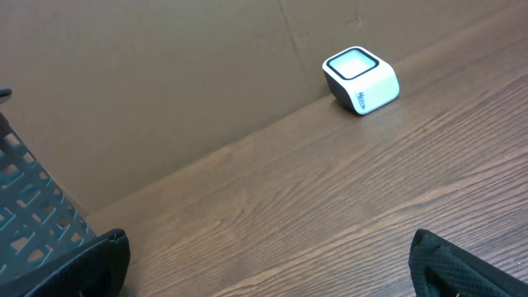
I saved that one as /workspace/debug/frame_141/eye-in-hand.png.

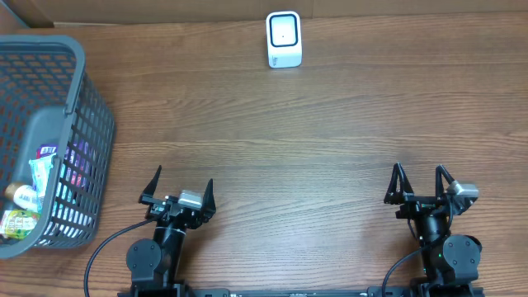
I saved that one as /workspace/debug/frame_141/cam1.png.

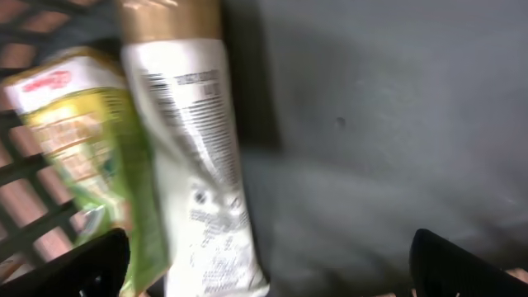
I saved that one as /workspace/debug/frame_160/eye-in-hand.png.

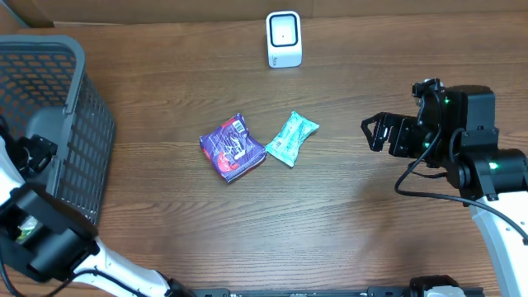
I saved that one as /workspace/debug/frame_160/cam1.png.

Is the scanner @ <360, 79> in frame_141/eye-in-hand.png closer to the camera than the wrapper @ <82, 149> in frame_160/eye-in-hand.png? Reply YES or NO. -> NO.
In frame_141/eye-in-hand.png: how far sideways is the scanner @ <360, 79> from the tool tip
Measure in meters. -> 0.166 metres right.
